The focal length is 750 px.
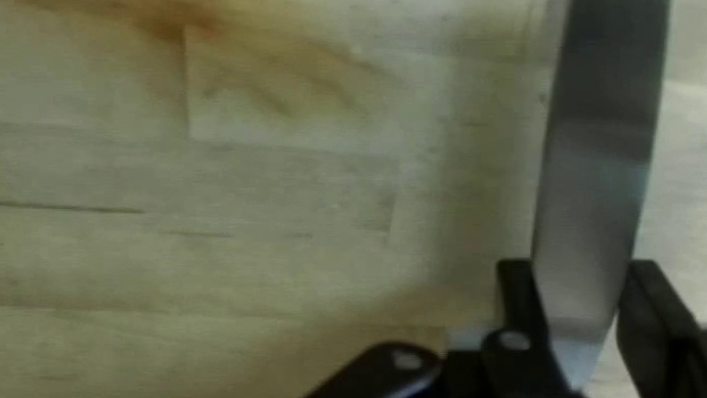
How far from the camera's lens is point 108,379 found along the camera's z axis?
18.8 centimetres

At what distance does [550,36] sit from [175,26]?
0.224ft

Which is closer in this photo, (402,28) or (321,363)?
(402,28)

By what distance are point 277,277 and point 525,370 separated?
0.073 metres

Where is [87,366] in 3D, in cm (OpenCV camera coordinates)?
(-6.3, 4.0, 18.5)

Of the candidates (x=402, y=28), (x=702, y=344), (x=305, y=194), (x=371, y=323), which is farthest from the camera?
(x=371, y=323)

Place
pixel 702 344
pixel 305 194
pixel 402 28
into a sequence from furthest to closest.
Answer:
1. pixel 305 194
2. pixel 402 28
3. pixel 702 344

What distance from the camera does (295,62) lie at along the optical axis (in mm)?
144

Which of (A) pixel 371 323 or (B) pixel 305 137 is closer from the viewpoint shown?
(B) pixel 305 137

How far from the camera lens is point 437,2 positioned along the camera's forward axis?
13.7 cm

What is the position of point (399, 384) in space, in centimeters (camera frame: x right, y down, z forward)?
(0.7, 2.8, 11.2)

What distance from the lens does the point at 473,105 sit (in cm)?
14.9

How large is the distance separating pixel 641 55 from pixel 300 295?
0.091 meters

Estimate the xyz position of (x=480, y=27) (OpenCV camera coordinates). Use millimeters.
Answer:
(24, -32, 139)

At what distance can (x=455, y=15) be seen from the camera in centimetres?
13.8

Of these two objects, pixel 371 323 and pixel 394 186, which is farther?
pixel 371 323

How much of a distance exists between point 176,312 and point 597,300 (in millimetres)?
96

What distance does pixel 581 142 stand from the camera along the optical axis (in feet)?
0.470

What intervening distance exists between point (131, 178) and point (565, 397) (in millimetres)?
98

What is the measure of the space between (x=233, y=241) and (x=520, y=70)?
0.071 metres

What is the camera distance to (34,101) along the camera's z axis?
5.82 inches

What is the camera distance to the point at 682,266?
0.172 meters

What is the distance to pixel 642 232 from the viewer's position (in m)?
0.166
